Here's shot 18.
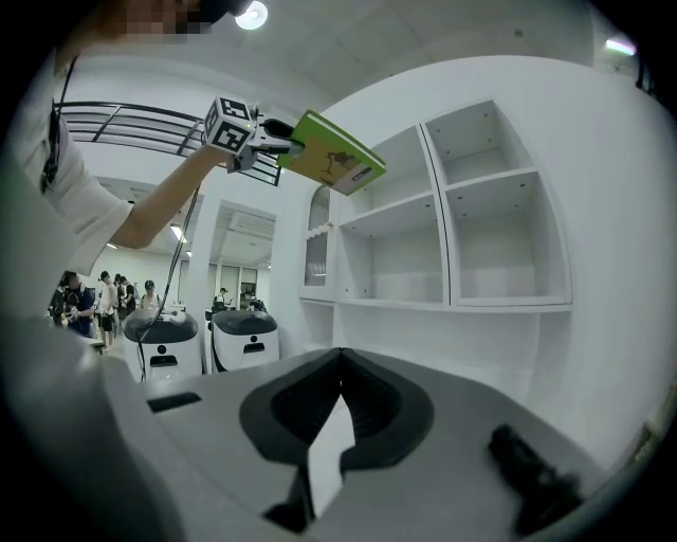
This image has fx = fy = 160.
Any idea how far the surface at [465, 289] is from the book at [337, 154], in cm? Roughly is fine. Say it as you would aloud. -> sixty centimetres
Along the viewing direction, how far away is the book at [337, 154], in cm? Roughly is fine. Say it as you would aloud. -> thirty-three centimetres
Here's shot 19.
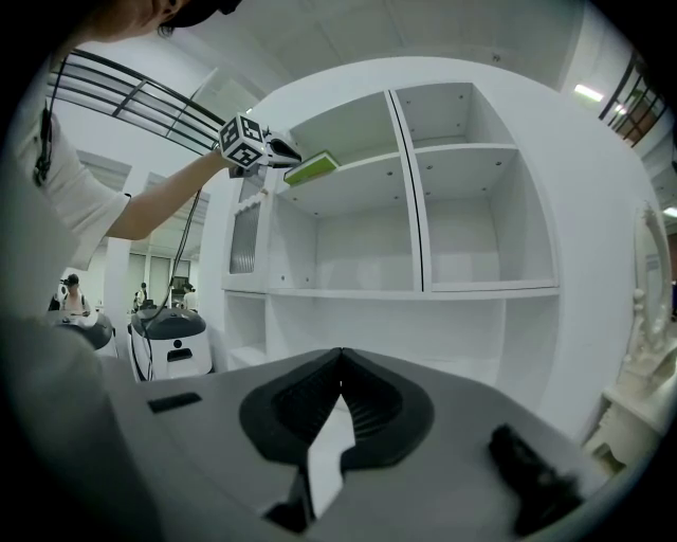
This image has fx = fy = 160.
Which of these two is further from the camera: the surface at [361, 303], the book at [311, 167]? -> the surface at [361, 303]
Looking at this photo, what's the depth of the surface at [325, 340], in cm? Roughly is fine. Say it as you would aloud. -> sixty-three centimetres
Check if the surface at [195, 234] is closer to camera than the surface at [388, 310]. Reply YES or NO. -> NO
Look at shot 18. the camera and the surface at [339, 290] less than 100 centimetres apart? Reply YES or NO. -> YES
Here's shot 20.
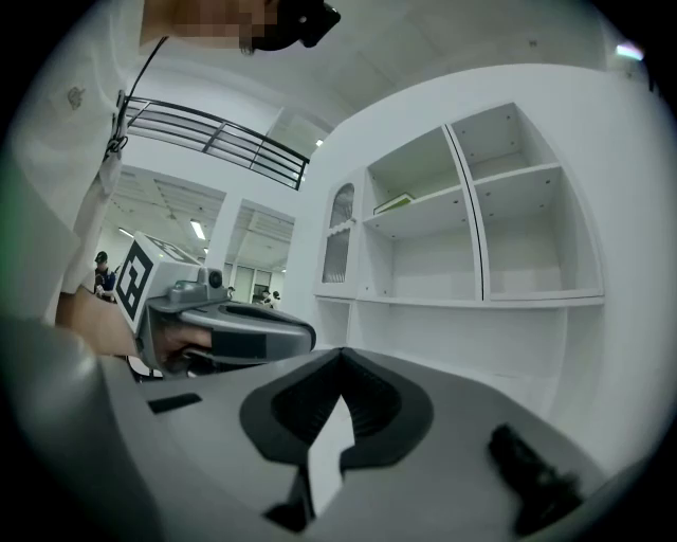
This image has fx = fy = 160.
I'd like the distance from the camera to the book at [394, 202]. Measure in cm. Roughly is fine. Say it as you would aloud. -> fifty-two centimetres
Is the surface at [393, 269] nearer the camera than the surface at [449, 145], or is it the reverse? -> the surface at [449, 145]
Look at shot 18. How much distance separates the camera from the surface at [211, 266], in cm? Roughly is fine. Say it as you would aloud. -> three hundred seventy-two centimetres
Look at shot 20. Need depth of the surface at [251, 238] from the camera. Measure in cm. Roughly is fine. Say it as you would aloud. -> three hundred thirty-two centimetres
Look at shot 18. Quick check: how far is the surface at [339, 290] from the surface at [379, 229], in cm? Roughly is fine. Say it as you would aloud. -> thirty-two centimetres
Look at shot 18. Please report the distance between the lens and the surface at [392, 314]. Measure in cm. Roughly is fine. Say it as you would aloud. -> seventy-one centimetres
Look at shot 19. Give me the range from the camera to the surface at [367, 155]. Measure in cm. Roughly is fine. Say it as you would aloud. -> sixty-one centimetres
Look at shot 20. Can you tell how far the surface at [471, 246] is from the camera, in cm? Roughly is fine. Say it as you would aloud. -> fifty-one centimetres
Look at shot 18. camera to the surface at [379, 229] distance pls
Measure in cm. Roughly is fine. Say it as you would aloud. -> sixty-nine centimetres
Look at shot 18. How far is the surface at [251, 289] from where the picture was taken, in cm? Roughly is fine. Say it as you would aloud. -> four hundred twenty-one centimetres
